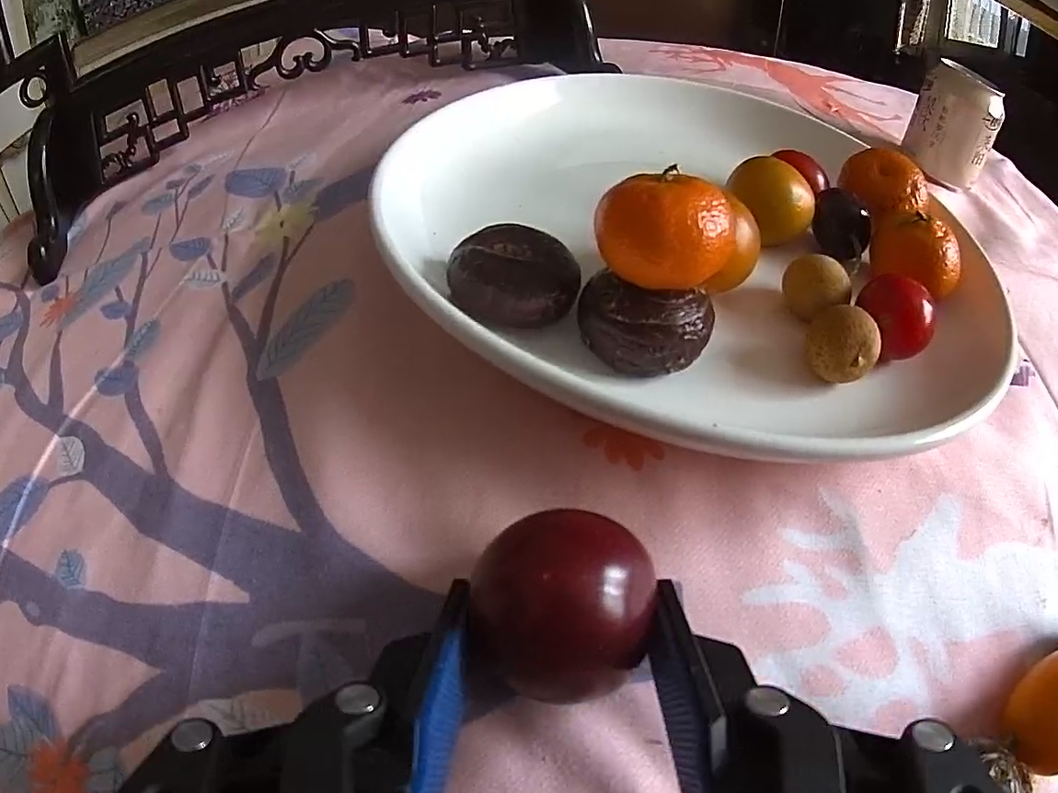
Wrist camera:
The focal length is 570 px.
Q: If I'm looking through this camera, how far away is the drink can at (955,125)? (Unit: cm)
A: About 27.0 cm.
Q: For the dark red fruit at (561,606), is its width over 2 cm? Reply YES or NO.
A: YES.
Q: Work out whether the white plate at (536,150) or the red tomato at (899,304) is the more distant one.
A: The white plate.
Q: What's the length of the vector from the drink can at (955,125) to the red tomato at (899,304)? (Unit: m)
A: About 0.262 m.
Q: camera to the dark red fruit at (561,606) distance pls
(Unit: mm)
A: About 98 mm.
